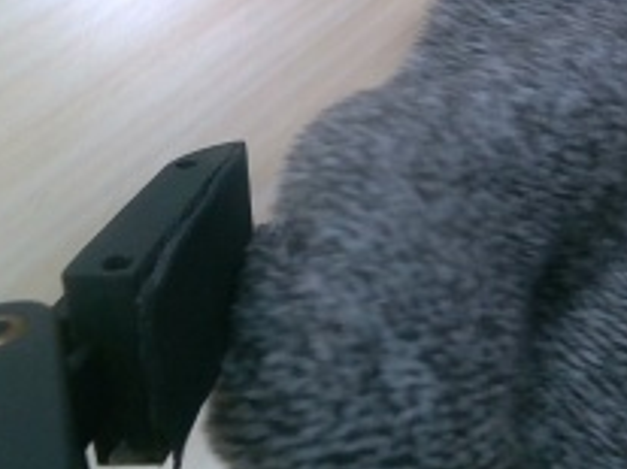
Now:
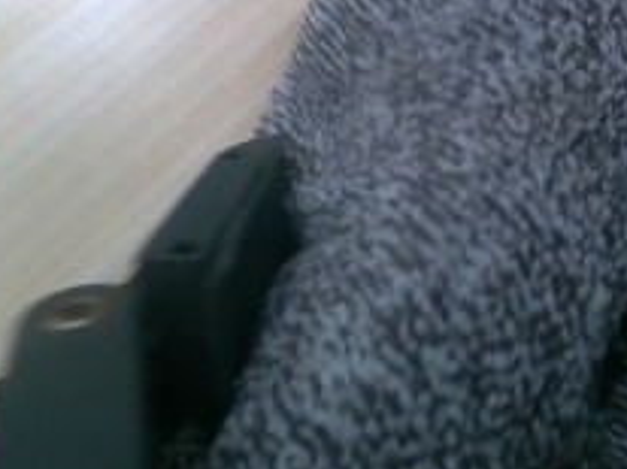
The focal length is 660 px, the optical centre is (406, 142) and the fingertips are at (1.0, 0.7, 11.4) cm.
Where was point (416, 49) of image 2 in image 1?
[524, 38]
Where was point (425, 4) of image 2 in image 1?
[529, 6]
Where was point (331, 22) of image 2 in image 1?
[454, 22]
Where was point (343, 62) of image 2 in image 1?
[465, 47]
